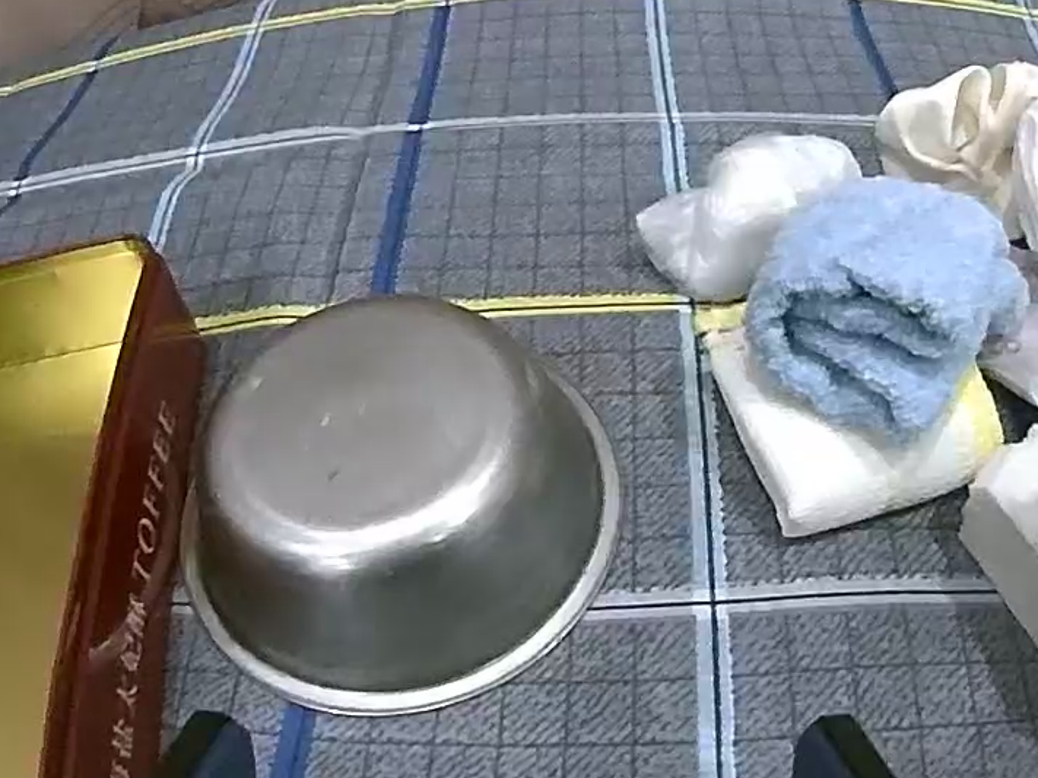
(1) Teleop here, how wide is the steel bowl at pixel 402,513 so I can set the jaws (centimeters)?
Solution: It measures about 10.7 centimeters.
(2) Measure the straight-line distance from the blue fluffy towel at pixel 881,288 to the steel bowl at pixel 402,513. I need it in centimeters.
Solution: Straight line: 12.3 centimeters.
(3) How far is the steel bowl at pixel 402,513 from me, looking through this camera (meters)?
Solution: Looks like 0.204 meters.
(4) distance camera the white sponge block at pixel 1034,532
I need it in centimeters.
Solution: I'd say 19.8 centimeters.
